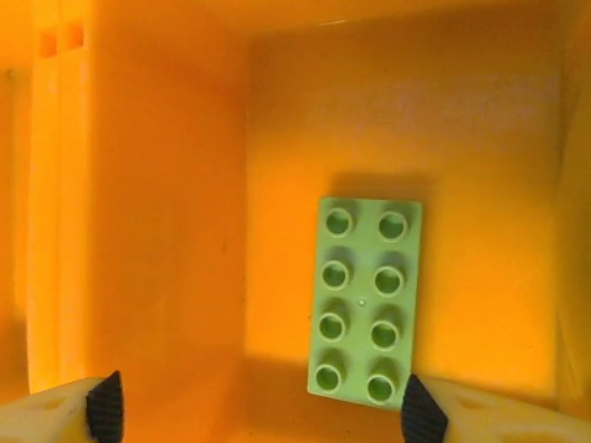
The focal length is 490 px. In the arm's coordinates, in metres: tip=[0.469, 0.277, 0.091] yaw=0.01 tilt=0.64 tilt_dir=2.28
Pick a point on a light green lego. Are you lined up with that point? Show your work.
Light green lego: pixel (366, 237)
Going straight down, the gripper lands at: (348, 337)
Offset right in the picture ≈ 0.006 m
Offset up in the picture ≈ 0.031 m
Picture right, in the arm's axes = (cos(yaw), sin(yaw)) = (cos(0.01), sin(0.01)) = (1.000, 0.010)
Picture up, in the arm's axes = (-sin(yaw), cos(yaw)) = (-0.010, 1.000)
Move = offset right * picture right + offset up * picture up = 0.006 * (1.000, 0.010) + 0.031 * (-0.010, 1.000) = (0.006, 0.031) m
New position = tip + move = (0.469, 0.277) + (0.006, 0.031) = (0.475, 0.308) m
Length of the move = sqrt(0.006^2 + 0.031^2) = 0.032 m
Lined up (within 0.02 m)? 0.032 >= 0.02, so no
